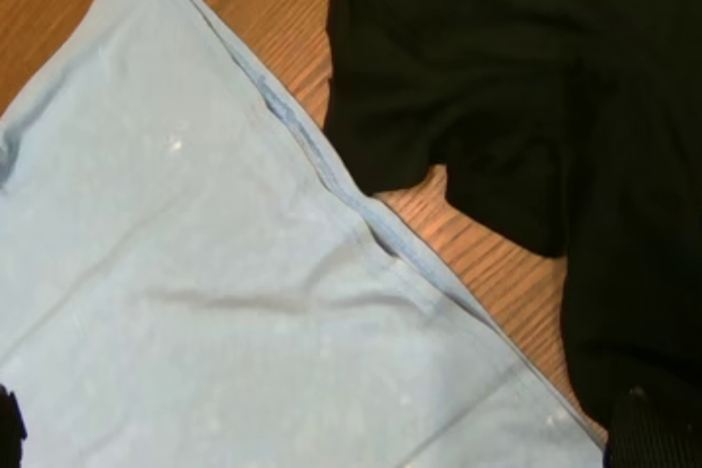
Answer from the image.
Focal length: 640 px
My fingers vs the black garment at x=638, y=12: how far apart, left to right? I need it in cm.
Right 18.0 cm.
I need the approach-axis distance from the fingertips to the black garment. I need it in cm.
29.1 cm.
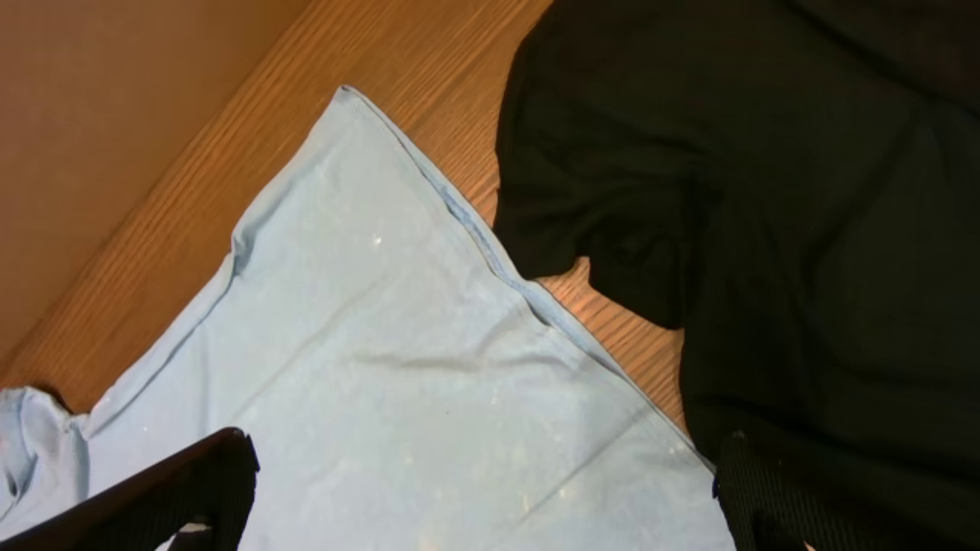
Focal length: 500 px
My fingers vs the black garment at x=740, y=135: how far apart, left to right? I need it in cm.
Right 18.0 cm.
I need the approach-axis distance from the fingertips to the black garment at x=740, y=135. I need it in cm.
29.2 cm.
